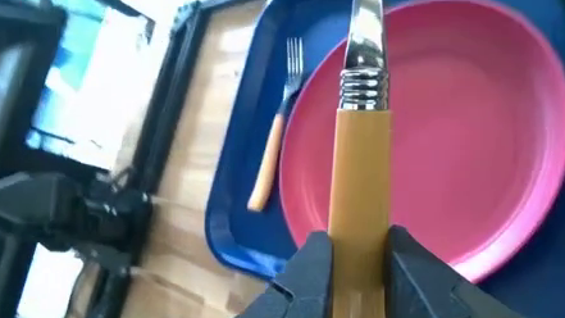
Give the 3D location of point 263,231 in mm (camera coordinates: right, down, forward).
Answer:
(-20, 80, 460)

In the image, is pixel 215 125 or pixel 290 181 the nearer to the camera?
pixel 290 181

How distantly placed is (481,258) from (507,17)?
17.4cm

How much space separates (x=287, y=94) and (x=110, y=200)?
333 millimetres

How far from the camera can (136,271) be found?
0.620 metres

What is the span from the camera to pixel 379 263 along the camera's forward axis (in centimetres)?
9.0

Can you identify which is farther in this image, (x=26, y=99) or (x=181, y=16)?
(x=26, y=99)

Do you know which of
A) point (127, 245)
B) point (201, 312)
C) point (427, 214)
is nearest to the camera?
point (427, 214)

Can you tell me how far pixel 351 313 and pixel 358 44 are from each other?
0.065 meters

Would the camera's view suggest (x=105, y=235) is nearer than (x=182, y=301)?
No

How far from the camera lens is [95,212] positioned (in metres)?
0.599

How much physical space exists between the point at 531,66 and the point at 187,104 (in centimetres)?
49.7

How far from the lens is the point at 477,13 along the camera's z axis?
316 mm

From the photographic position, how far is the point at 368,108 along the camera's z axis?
9.8 centimetres

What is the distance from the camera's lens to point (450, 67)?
0.346 metres

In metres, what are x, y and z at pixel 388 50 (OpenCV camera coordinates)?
(0.100, -0.101, 0.386)

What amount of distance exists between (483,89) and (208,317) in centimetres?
38.4

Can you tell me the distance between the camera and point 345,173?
0.100 meters

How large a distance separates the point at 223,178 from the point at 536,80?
35.3cm

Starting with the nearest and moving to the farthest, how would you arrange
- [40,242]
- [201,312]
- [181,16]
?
[201,312]
[40,242]
[181,16]

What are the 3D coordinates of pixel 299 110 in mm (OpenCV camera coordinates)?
(18, -48, 421)

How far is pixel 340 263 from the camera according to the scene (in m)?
0.099

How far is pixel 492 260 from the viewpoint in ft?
0.840
